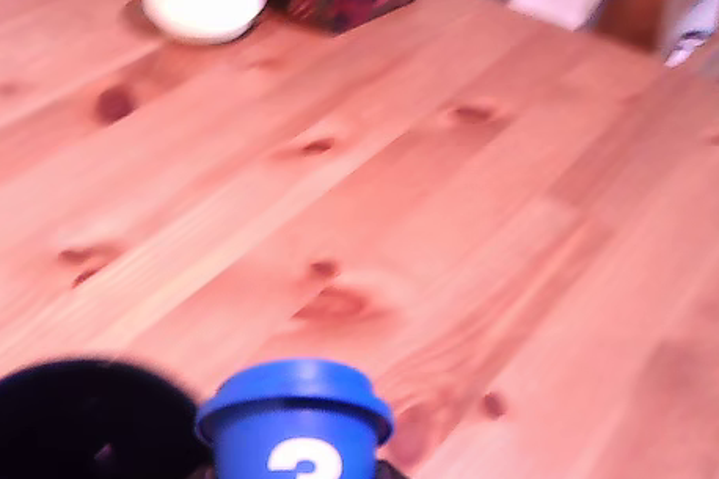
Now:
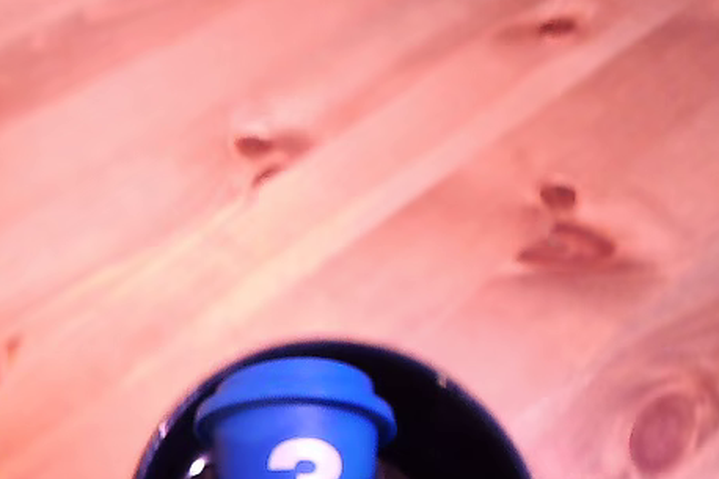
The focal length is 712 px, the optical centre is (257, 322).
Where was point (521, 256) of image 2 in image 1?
[295, 316]
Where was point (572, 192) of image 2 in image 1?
[334, 264]
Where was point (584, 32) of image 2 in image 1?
[340, 147]
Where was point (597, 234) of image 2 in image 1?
[354, 294]
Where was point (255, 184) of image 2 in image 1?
[74, 285]
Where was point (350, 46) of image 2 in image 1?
[154, 174]
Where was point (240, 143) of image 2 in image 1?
[62, 255]
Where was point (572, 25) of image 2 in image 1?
[328, 145]
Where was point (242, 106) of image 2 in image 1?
[64, 226]
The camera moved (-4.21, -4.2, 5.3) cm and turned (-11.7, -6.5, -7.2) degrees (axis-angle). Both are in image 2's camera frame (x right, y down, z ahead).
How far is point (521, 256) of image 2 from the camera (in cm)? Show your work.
In image 1: (295, 316)
Lens distortion: small
Without the rotation = (295, 316) rotated by (11.7, 6.5, 7.2) degrees = (389, 178)
Shift in x = 389 − 521 = -132 px
Pixels from centre = 389 − 257 = 132 px
Depth = (focal length × move right − pixels from centre × move ahead) / shift = (712 × (-4.21) − 132 × 5.3) / (-132) = (-2997.52 − 699.6) / (-132) = -3697.12 / (-132) = 28.0 cm
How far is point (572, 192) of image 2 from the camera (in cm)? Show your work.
In image 1: (334, 264)
Lens distortion: small
Without the rotation = (334, 264) rotated by (11.7, 6.5, 7.2) degrees = (438, 127)
Shift in x = 438 − 572 = -134 px
Pixels from centre = 438 − 257 = 181 px
Depth = (focal length × move right − pixels from centre × move ahead) / shift = (712 × (-4.21) − 181 × 5.3) / (-134) = (-2997.52 − 959.3) / (-134) = -3956.82 / (-134) = 29.5 cm
